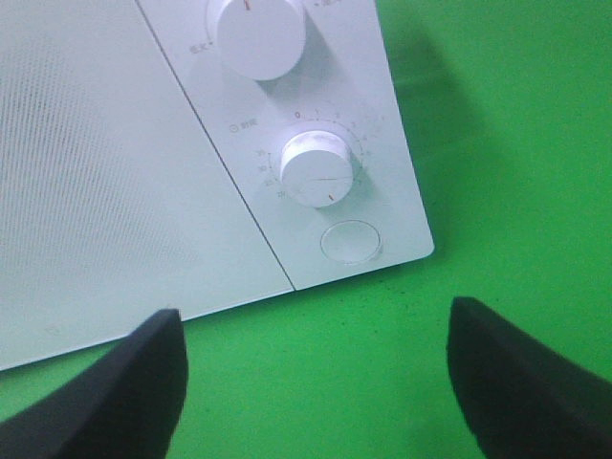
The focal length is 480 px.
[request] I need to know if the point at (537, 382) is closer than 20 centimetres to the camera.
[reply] yes
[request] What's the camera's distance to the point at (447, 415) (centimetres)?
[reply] approximately 23.8 centimetres
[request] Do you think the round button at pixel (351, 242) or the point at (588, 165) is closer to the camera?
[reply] the round button at pixel (351, 242)
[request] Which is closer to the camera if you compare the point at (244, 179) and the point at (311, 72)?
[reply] the point at (311, 72)
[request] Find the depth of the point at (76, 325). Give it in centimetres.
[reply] approximately 33.5 centimetres
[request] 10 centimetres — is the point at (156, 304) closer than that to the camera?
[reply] no
